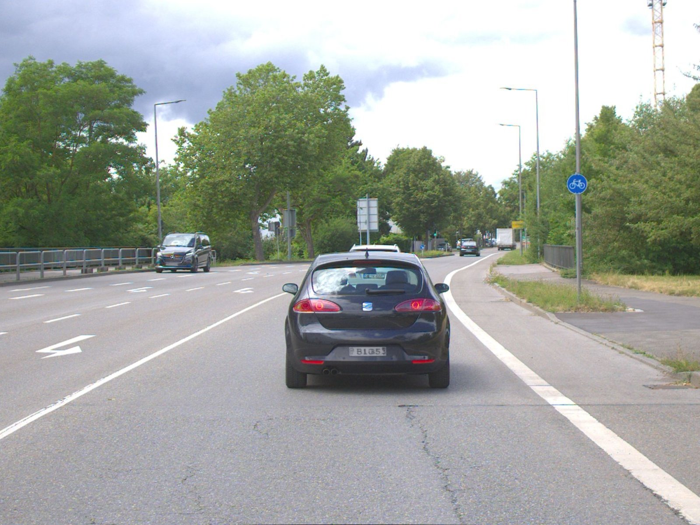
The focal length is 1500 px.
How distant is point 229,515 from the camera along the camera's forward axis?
28.1ft

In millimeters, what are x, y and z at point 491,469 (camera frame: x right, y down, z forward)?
(974, 1414, 10311)

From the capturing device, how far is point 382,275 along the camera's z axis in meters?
17.2

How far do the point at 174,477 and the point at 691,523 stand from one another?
11.3 ft

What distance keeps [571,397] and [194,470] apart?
19.8 feet

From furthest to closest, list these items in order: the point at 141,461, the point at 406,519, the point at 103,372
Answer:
1. the point at 103,372
2. the point at 141,461
3. the point at 406,519

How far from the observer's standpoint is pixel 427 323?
14.7m

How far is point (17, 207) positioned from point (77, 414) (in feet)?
221

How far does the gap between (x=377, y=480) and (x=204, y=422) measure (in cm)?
336

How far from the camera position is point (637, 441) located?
1177 centimetres

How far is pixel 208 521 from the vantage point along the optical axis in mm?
8360

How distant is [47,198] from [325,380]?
209ft

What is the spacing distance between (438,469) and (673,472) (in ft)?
5.24

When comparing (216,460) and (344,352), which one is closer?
(216,460)

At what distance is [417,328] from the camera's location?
14.7m

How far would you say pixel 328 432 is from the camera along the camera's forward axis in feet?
40.2

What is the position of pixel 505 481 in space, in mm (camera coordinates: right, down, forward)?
(1016, 1417, 9799)

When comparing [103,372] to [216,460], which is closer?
[216,460]

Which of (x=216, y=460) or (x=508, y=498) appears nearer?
(x=508, y=498)

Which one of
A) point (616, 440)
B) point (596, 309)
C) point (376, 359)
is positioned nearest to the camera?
point (616, 440)

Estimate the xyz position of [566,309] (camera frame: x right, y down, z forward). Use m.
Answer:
(4.39, 0.96, 30.42)

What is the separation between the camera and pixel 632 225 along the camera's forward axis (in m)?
53.1

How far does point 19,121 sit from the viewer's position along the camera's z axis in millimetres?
78715
